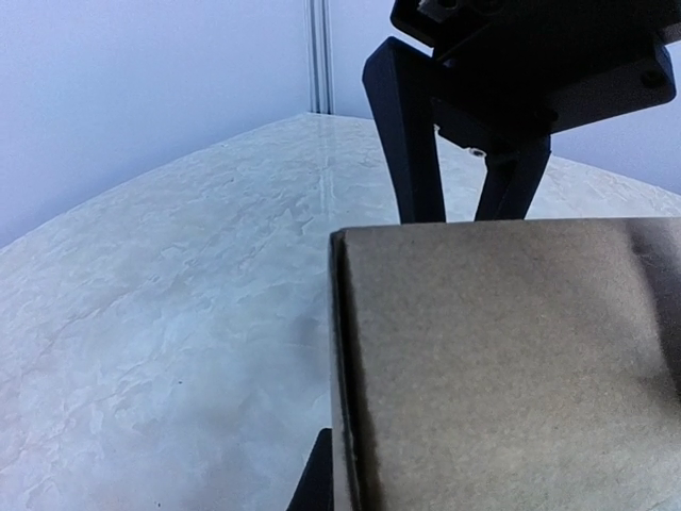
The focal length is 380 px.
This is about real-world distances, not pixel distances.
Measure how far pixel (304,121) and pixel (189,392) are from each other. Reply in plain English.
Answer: The distance from pixel (304,121) to pixel (189,392) is 479mm.
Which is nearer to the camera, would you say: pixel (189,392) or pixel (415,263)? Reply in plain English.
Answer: Of pixel (189,392) and pixel (415,263), the shallower in depth is pixel (415,263).
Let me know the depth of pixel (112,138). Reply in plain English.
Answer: Pixel (112,138) sits 377mm from the camera.
